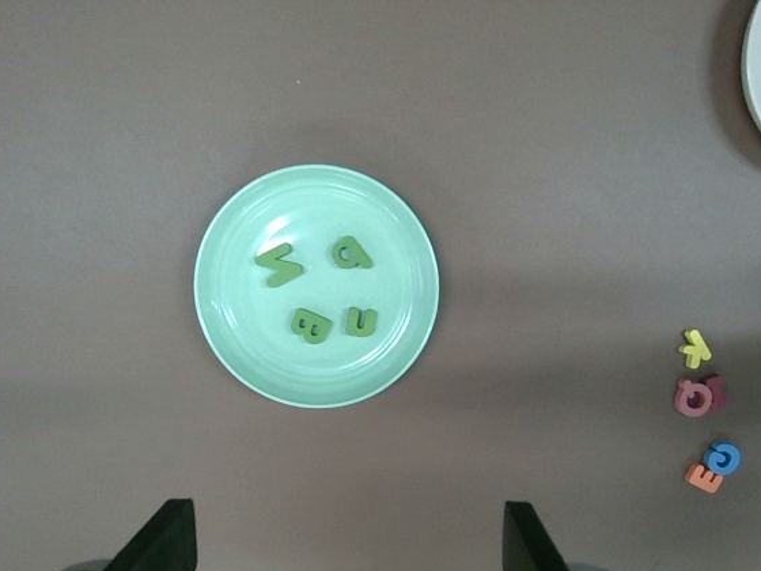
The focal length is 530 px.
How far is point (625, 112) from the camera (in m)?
0.449
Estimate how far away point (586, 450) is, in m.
0.503
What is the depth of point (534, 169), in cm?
45.2
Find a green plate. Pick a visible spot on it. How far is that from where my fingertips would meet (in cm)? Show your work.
Where the fingertips would meet: at (349, 531), depth ≈ 16.4 cm
Green plate: at (315, 278), depth ≈ 45.0 cm
Forward = object depth − fingertip depth = 45.0 − 16.4 = 28.6 cm
Right of the fingertips ≈ -4.6 cm
Down from the fingertips ≈ -10.8 cm
Straight-line distance = √(forward² + right² + down²) = √(28.6² + (-4.6)² + (-10.8)²) = 30.9 cm
